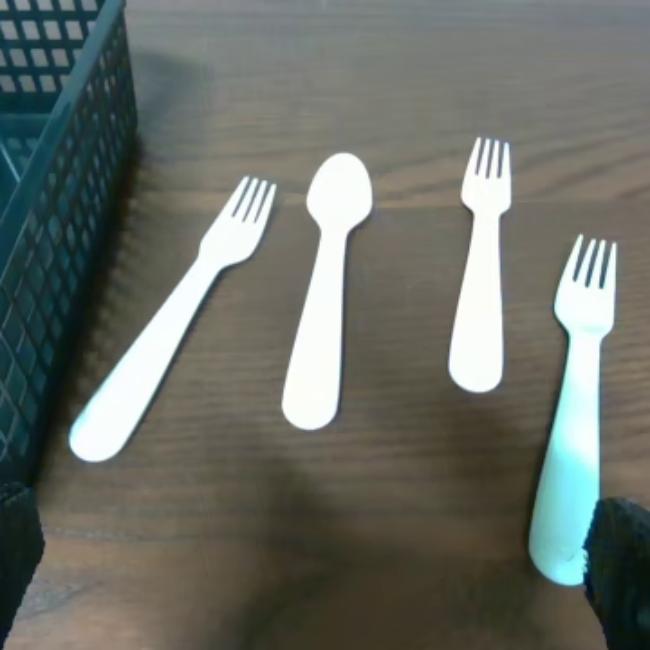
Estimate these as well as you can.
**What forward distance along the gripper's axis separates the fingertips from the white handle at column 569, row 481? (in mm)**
About 103 mm

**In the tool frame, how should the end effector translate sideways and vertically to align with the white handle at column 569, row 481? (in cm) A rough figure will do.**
Right by 10 cm, down by 7 cm

